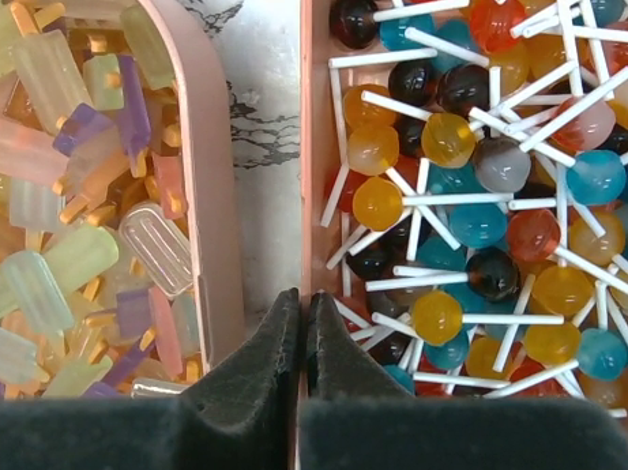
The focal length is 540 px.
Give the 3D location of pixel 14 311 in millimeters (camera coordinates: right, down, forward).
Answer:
(-95, 24, 171)

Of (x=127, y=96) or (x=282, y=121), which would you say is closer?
(x=127, y=96)

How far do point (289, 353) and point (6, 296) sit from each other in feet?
0.38

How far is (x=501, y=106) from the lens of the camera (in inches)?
5.20

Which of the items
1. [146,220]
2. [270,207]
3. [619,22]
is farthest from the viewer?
[270,207]

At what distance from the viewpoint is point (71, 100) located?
14.8 cm

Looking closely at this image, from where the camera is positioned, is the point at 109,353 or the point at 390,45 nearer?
the point at 390,45

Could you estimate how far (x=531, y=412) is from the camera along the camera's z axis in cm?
3.3

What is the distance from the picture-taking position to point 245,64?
0.17 meters

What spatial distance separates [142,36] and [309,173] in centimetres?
5.9

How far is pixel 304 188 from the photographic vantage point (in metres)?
0.13

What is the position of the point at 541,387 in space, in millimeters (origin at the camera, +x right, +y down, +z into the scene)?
(67, 45, 155)

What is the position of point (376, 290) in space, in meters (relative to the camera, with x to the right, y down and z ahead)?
(0.018, 0.016, 0.155)

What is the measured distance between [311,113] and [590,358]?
10.4 centimetres

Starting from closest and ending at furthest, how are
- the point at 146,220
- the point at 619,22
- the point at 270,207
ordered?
the point at 619,22 → the point at 146,220 → the point at 270,207

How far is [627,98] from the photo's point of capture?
127 mm

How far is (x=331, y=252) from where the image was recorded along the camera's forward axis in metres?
0.16

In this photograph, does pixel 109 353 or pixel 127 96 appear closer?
pixel 127 96

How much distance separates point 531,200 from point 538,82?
30 millimetres

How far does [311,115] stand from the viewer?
0.12 metres

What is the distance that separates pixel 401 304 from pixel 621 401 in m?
0.07

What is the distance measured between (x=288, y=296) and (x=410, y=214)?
4.1 cm

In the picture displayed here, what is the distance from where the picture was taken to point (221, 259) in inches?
6.10
